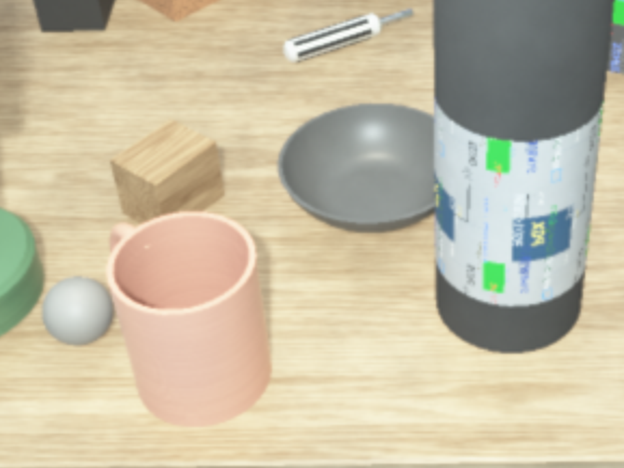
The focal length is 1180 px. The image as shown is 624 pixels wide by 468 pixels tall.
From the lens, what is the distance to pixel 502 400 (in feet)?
2.129

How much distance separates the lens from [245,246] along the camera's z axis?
2.088 ft

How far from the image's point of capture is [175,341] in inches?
23.91

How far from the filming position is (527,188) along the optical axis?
0.588 meters

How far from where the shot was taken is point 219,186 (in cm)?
78.4

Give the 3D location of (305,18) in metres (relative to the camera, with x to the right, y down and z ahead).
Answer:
(-0.005, -0.173, 0.949)

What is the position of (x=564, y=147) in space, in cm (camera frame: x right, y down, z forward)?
(12.5, -4.3, 57.5)

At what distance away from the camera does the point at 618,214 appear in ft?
2.466

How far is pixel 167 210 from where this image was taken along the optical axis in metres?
0.754

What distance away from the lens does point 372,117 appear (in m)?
0.804

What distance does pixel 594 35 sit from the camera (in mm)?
539
